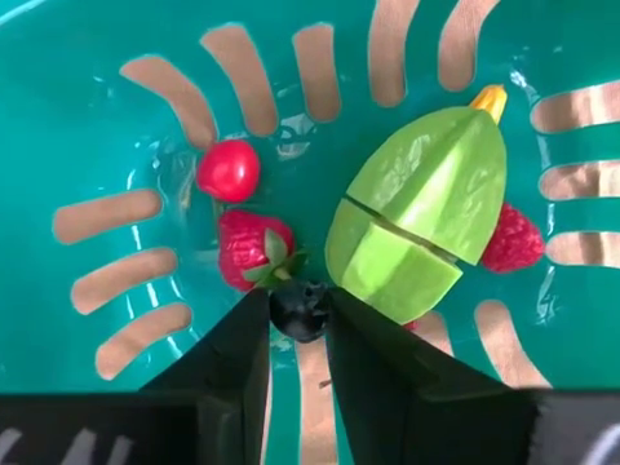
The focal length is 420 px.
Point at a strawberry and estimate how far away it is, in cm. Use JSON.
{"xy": [251, 246], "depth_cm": 15.9}
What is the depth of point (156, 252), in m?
0.190
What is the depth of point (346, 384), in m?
0.085
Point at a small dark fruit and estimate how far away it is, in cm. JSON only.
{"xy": [299, 308], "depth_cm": 10.3}
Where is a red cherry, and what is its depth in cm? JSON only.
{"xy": [229, 169], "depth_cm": 15.7}
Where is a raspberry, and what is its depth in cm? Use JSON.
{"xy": [512, 239], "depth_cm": 15.7}
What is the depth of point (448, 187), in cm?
13.0
